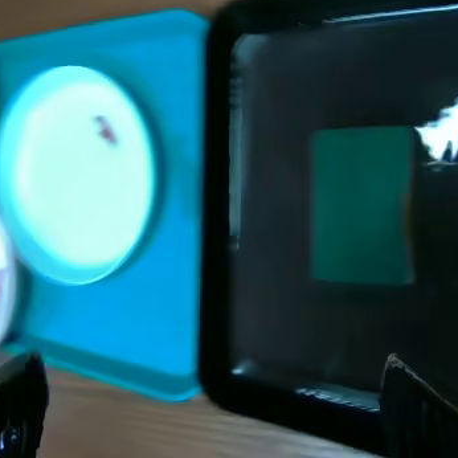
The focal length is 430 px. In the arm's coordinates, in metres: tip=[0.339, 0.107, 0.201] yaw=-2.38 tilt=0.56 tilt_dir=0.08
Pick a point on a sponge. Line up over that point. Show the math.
Sponge: pixel (362, 208)
Going straight down, the gripper lands at: (347, 253)
Error right in the picture ≈ 0.007 m
Error up in the picture ≈ 0.026 m
Picture right, in the arm's axes = (cos(yaw), sin(yaw)) = (cos(-2.38), sin(-2.38)) = (-0.724, -0.690)
Picture up, in the arm's axes = (-sin(yaw), cos(yaw)) = (0.690, -0.724)
Move = error right * picture right + error up * picture up = 0.007 * (-0.724, -0.690) + 0.026 * (0.690, -0.724) = (0.013, -0.024) m
New position = tip + move = (0.339, 0.107) + (0.013, -0.024) = (0.352, 0.083) m
Distance to move = sqrt(0.013^2 + (-0.024)^2) = 0.027 m
Lined up before the move (within 0.02 m)? 0.027 >= 0.02, so no
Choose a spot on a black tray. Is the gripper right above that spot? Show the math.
Black tray: pixel (223, 180)
Going straight down, the gripper lands at: (347, 253)
Error right in the picture ≈ -0.091 m
Error up in the picture ≈ 0.042 m
Picture right, in the arm's axes = (cos(yaw), sin(yaw)) = (cos(-2.38), sin(-2.38)) = (-0.724, -0.690)
Picture up, in the arm's axes = (-sin(yaw), cos(yaw)) = (0.690, -0.724)
Move = error right * picture right + error up * picture up = -0.091 * (-0.724, -0.690) + 0.042 * (0.690, -0.724) = (0.095, 0.032) m
New position = tip + move = (0.339, 0.107) + (0.095, 0.032) = (0.434, 0.139) m
Distance to move = sqrt(0.095^2 + 0.032^2) = 0.100 m
Lined up (within 0.02 m)? 0.100 >= 0.02, so no
